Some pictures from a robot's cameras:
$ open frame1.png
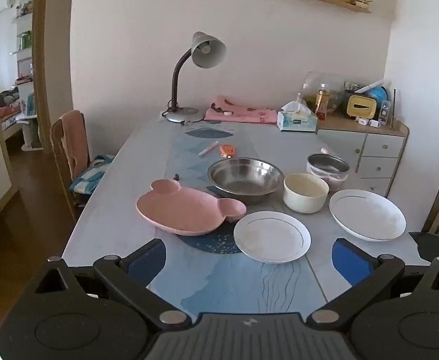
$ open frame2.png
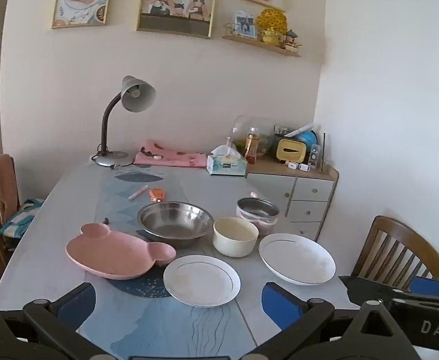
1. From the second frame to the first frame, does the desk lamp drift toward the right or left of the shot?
right
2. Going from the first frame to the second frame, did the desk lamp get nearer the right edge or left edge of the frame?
left edge
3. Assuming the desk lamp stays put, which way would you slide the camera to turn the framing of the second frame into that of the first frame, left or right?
left
